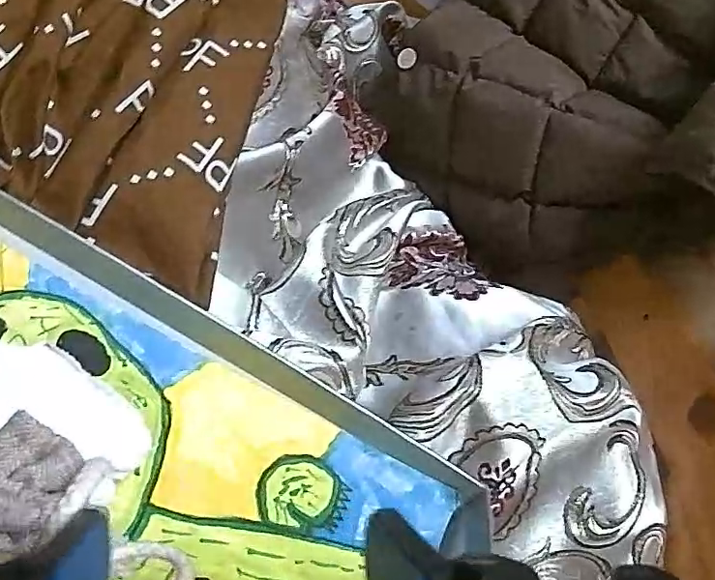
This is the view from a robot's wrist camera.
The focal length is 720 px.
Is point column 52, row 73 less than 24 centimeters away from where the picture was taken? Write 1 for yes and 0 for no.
0

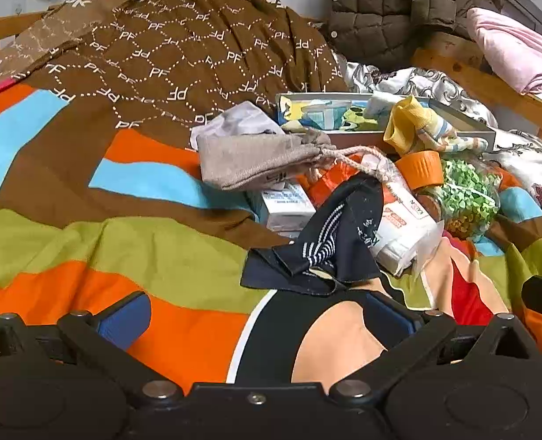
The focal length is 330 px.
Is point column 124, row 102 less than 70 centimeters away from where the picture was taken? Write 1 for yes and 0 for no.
1

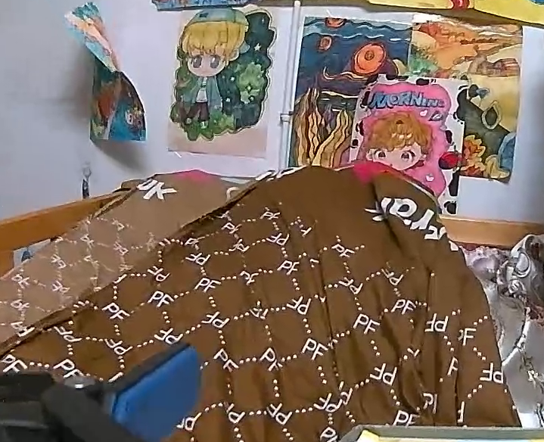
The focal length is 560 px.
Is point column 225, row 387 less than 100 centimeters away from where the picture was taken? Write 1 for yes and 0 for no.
1

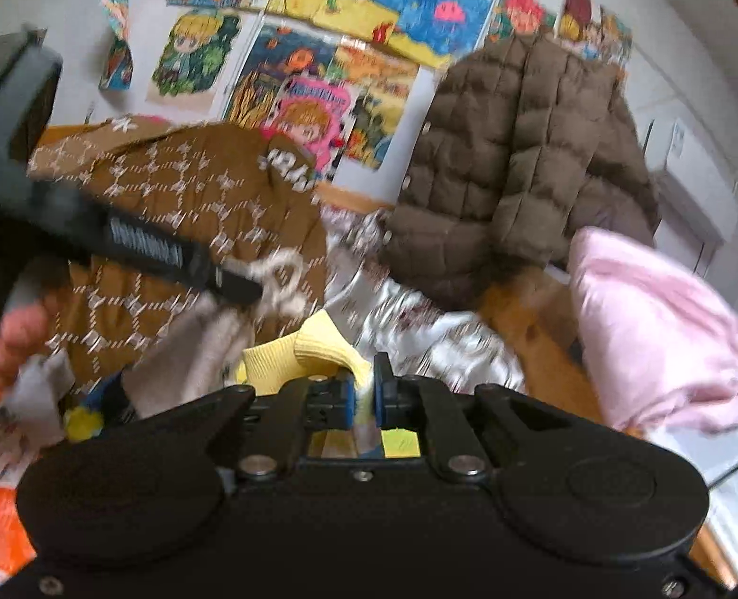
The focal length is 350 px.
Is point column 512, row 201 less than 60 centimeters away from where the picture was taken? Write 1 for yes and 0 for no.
1

